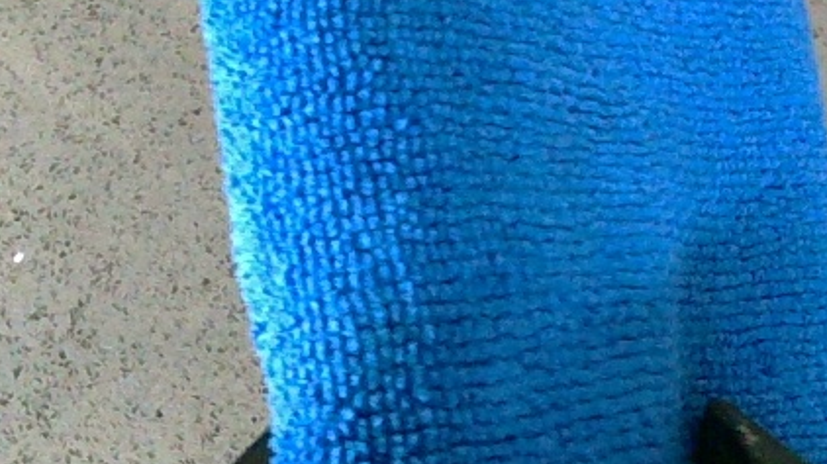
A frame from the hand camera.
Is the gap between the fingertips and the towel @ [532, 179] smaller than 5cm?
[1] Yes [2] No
1
